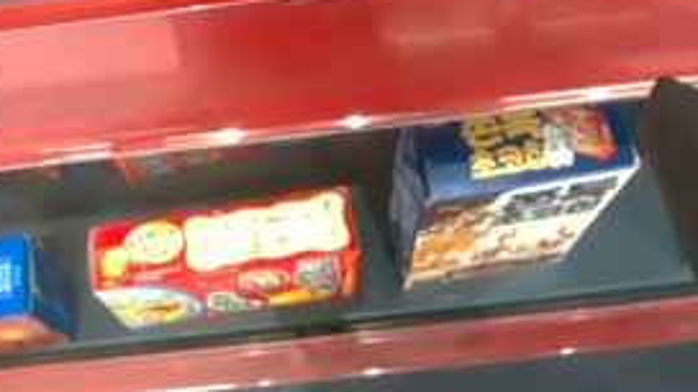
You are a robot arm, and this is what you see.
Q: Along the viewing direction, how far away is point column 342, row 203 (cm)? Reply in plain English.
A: Relative to the camera, point column 342, row 203 sits at a depth of 46 cm.
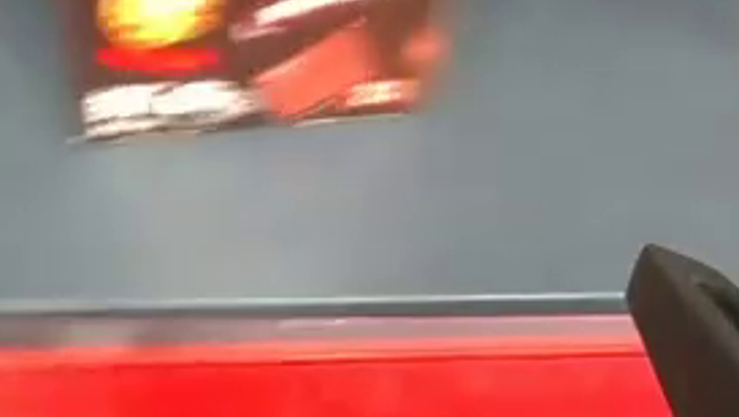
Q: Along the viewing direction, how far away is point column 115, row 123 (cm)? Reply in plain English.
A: Relative to the camera, point column 115, row 123 sits at a depth of 22 cm.
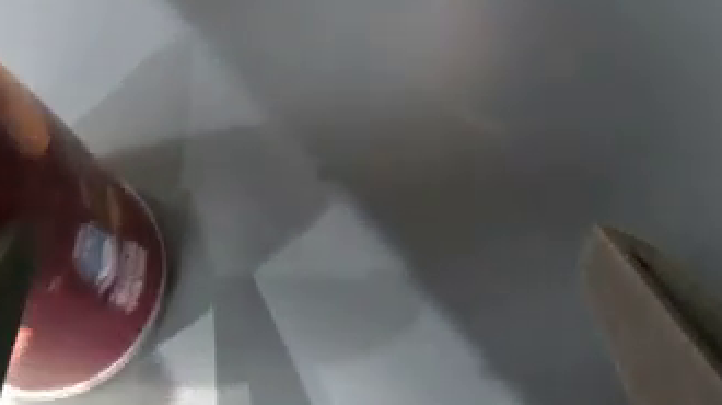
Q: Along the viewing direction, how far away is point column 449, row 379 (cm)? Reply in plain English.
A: Relative to the camera, point column 449, row 379 sits at a depth of 21 cm.
